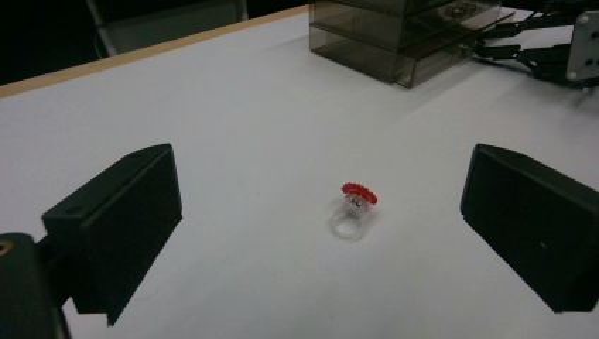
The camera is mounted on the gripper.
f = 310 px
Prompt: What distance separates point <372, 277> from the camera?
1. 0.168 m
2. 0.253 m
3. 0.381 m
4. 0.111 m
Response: 1. 0.168 m

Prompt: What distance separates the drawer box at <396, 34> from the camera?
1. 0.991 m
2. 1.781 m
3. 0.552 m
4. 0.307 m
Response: 4. 0.307 m

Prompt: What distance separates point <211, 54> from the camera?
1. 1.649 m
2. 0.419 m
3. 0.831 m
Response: 2. 0.419 m

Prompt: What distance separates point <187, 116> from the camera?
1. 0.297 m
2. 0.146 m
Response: 1. 0.297 m

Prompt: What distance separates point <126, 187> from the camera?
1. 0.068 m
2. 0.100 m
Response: 1. 0.068 m

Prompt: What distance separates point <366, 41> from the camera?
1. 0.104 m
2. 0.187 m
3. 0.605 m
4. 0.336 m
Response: 4. 0.336 m

